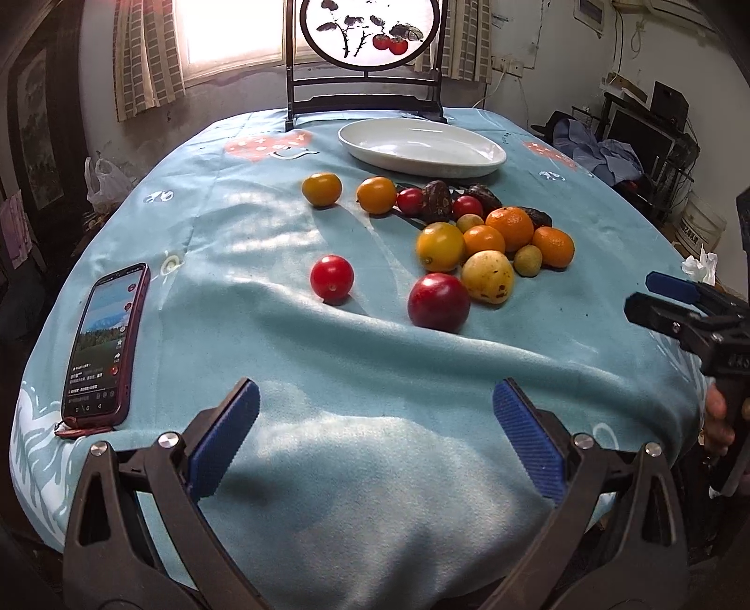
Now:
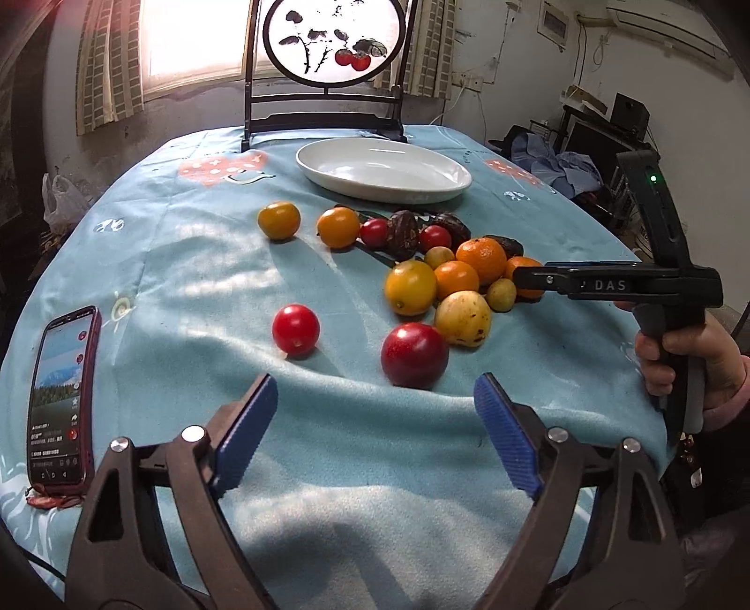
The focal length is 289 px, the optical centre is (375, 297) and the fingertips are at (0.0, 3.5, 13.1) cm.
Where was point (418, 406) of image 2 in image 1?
[437, 345]
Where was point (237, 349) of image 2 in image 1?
[277, 292]
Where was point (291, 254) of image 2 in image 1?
[332, 218]
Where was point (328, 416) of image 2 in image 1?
[354, 351]
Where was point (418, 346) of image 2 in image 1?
[441, 292]
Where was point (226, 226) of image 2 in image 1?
[272, 195]
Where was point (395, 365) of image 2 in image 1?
[420, 310]
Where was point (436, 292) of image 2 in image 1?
[463, 252]
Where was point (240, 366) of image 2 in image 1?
[279, 305]
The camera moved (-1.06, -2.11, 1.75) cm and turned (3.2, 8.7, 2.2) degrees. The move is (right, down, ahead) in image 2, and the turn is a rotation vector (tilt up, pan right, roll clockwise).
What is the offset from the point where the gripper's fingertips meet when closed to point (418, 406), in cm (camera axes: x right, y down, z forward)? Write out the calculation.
In image 1: (437, 345)
Lens distortion: too large to triangulate
Depth by eye ≈ 13.4 cm
Right of the camera ≈ 2.1 cm
Down from the camera ≈ 5.4 cm
From the fingertips = (right, down, depth) - fingertips = (2.1, 5.4, 13.4) - (0.0, 3.5, 13.1) = (2.1, 1.9, 0.3) cm
Is that point where the fingertips would close? no
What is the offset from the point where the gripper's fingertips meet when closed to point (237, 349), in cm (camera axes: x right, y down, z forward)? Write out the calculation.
In image 1: (277, 292)
Lens distortion: too large to triangulate
Depth by eye ≈ 15.1 cm
Right of the camera ≈ -7.9 cm
Down from the camera ≈ 3.0 cm
From the fingertips = (right, down, depth) - fingertips = (-7.9, 3.0, 15.1) - (0.0, 3.5, 13.1) = (-7.9, -0.5, 2.0) cm
Is that point where the fingertips would close? no
